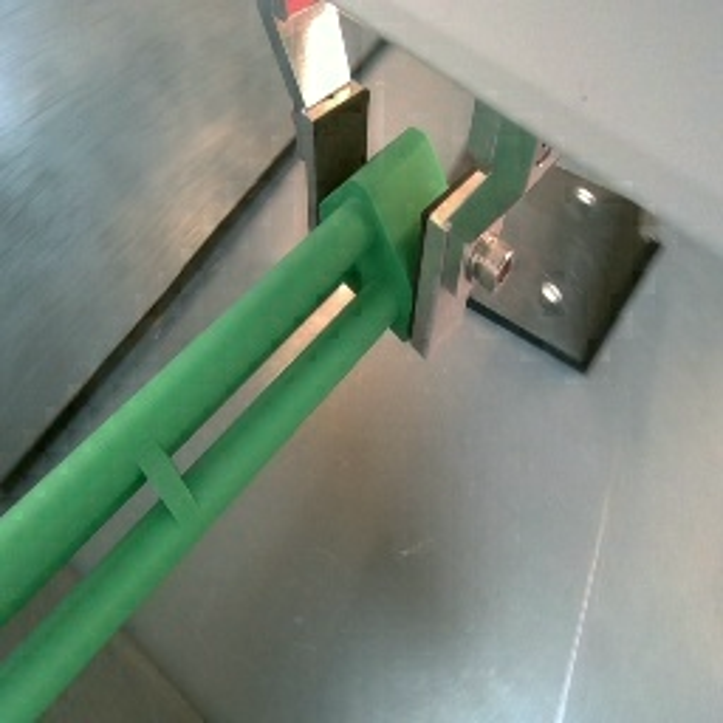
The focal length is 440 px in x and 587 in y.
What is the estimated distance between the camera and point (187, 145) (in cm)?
27.1

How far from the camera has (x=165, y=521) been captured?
0.11 meters

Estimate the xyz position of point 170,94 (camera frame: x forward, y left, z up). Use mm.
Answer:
(266, 110, 123)

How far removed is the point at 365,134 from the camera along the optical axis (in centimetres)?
14.8

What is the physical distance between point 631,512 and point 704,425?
64 millimetres

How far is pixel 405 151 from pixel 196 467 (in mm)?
91

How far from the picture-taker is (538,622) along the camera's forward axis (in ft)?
0.62

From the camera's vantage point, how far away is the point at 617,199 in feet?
0.98

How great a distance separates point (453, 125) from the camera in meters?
0.34

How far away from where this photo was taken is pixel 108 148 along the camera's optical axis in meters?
0.24

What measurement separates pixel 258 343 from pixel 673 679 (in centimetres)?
19.9

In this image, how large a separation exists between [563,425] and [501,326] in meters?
0.06

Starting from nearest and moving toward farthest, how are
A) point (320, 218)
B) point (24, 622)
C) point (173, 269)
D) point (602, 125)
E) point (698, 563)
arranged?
point (602, 125), point (320, 218), point (24, 622), point (698, 563), point (173, 269)

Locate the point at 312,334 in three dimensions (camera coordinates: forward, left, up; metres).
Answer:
(0.255, 0.024, 0.013)

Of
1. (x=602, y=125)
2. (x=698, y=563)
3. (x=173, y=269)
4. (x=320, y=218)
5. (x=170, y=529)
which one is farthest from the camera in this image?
(x=173, y=269)

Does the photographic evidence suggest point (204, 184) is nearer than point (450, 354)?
No

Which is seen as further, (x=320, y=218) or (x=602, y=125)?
(x=320, y=218)

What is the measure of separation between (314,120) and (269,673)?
0.16 m

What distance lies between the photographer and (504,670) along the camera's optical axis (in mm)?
182

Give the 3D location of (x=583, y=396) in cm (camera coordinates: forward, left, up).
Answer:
(24.0, -12.5, -1.3)

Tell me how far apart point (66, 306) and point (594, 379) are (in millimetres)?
284

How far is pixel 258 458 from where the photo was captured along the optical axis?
11.8 cm

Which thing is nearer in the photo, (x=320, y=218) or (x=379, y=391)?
(x=320, y=218)
